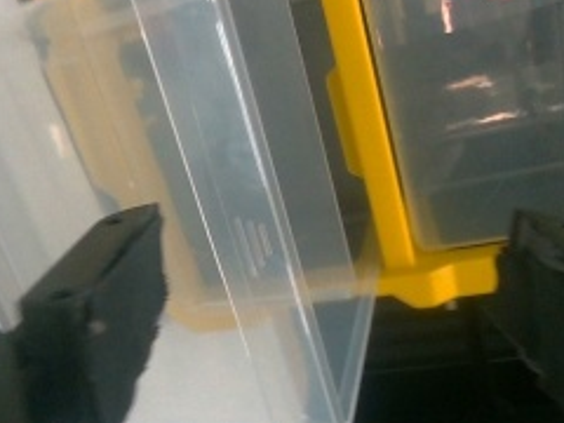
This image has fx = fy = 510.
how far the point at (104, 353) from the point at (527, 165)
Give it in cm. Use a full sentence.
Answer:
The direct distance between the point at (104, 353) and the point at (527, 165) works out to 16.1 cm.
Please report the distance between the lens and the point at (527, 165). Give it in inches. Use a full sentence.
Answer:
The camera is separated from the point at (527, 165) by 7.2 in.
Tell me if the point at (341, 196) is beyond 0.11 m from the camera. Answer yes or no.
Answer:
Yes.
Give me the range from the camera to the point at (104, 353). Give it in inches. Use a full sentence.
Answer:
The range from the camera to the point at (104, 353) is 2.9 in.
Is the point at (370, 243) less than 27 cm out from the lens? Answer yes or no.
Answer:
Yes.
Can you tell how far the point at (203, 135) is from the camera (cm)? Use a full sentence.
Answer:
The z-distance from the camera to the point at (203, 135) is 9.5 cm.
